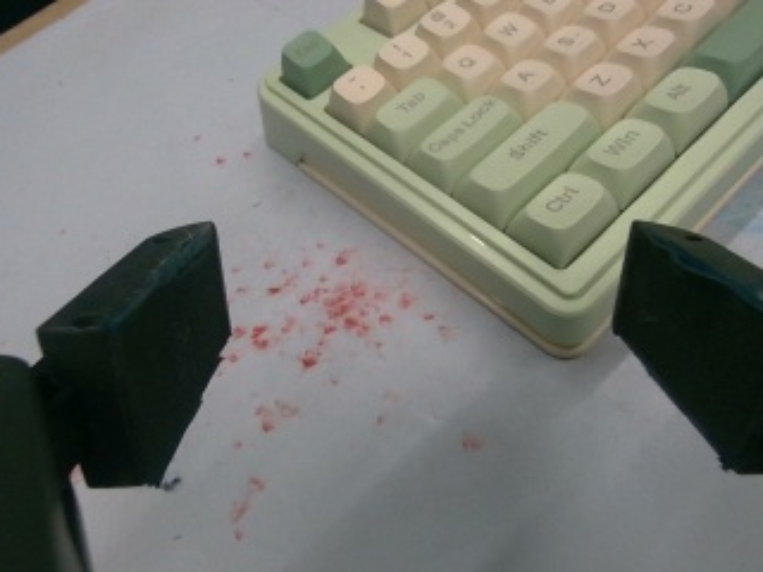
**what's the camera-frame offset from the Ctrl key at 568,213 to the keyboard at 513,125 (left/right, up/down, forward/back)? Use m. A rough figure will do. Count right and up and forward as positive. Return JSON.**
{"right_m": -0.01, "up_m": 0.03, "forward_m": 0.02}

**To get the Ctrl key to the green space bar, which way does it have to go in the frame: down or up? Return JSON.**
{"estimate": "up"}

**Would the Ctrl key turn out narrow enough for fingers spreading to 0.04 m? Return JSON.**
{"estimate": true}

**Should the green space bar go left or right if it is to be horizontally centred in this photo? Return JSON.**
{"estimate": "left"}

